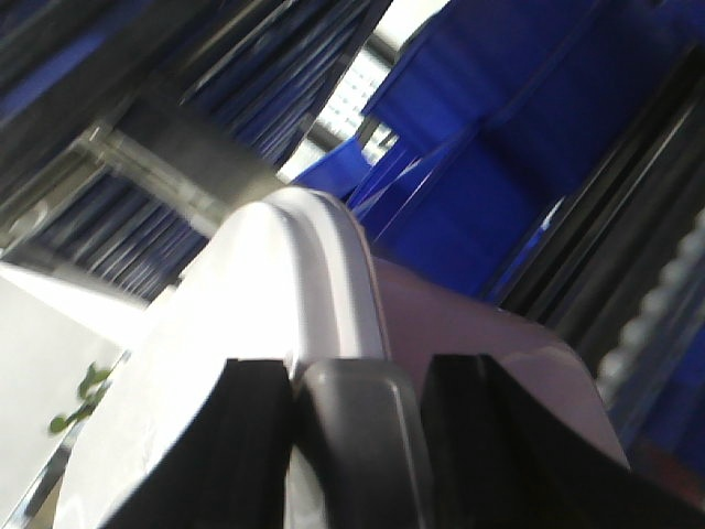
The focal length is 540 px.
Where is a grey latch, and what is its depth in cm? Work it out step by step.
Location: (358, 441)
Edge pixels: (298, 446), (425, 442)
Apparent size = sqrt((425 - 298)^2 + (446 - 442)^2) = 127 px
Physical size ≈ 2.5 cm
Depth = focal length * physical size / apparent size = 540 * 2.5 / 127 = 10.6 cm
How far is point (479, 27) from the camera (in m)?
0.840
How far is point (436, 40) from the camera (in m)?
0.851
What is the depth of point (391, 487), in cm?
9.3
